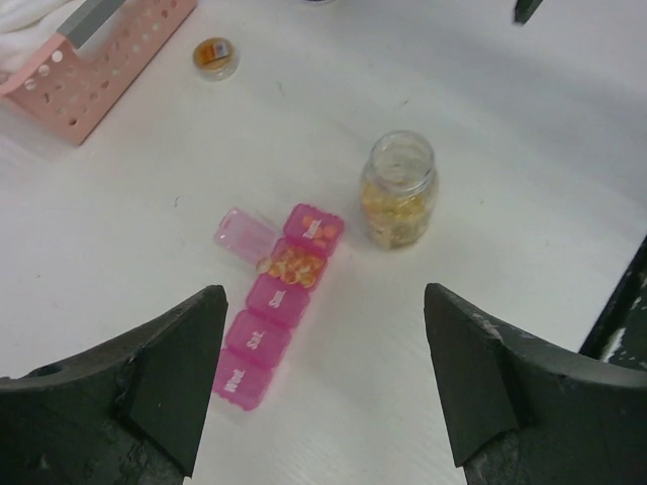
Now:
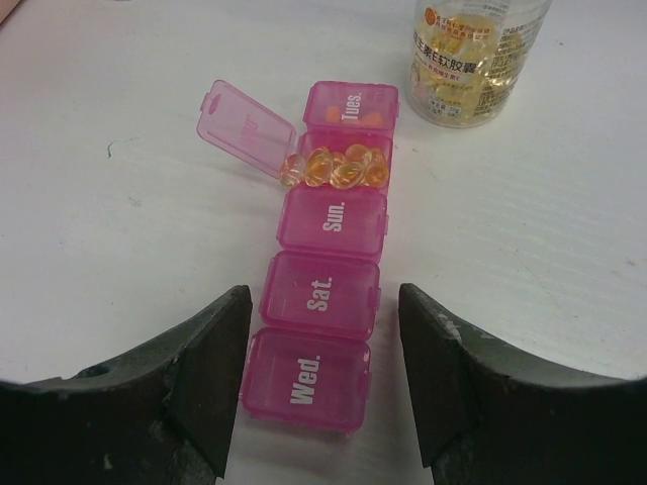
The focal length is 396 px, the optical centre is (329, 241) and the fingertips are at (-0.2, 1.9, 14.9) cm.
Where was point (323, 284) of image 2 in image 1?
[259, 335]
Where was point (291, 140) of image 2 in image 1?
[271, 242]
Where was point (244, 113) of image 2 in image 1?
[244, 227]
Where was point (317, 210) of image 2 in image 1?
[270, 291]
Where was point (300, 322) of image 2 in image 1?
[241, 351]
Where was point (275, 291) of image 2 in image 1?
[234, 331]
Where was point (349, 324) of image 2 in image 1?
[264, 359]
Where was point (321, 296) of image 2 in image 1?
[256, 341]
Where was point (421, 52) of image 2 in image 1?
[362, 204]
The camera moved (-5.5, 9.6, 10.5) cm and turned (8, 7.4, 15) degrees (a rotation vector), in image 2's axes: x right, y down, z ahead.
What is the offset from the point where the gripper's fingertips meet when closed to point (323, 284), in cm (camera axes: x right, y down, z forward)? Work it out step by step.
Match in image 1: (259, 335)
Lens distortion: small
Without the rotation = (259, 335) rotated by (-8, -7.4, -15) degrees = (237, 422)
Disparity in y = 422 - 284 = 138 px
Pixels from centre = 422 - 241 = 181 px
Depth = (focal length · move down - pixels from centre · move ahead) / disparity = (396 · 9.6 - 181 · 10.5) / 138 = (3801.6 - 1900.5) / 138 = 1901.1 / 138 = 13.8 cm
Right of the camera = (x - centre x) · depth / focal length = (323 - 329) · 13.8 / 396 = -0.2 cm
Down from the camera = (y - centre y) · depth / focal length = (284 - 241) · 13.8 / 396 = 1.5 cm
Offset = (right, down, depth) - fingertips = (-0.2, 1.5, 13.8) - (-0.2, 1.9, 14.9) = (0.0, -0.4, -1.1) cm
Would the fingertips close on that exact spot? maybe
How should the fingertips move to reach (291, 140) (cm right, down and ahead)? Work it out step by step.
Match in image 1: (271, 242)
Lens distortion: small
Without the rotation = (271, 242) rotated by (-8, -7.4, -15) degrees = (227, 320)
Disparity in y = 320 - 140 = 180 px
Pixels from centre = 320 - 241 = 79 px
Depth = (focal length · move down - pixels from centre · move ahead) / disparity = (396 · 9.6 - 79 · 10.5) / 180 = (3801.6 - 829.5) / 180 = 2972.1 / 180 = 16.5 cm
Right of the camera = (x - centre x) · depth / focal length = (291 - 329) · 16.5 / 396 = -1.6 cm
Down from the camera = (y - centre y) · depth / focal length = (140 - 241) · 16.5 / 396 = -4.2 cm
Offset = (right, down, depth) - fingertips = (-1.6, -4.2, 16.5) - (-0.2, 1.9, 14.9) = (-1.4, -6.1, 1.6) cm
Would the fingertips close on that exact spot? no
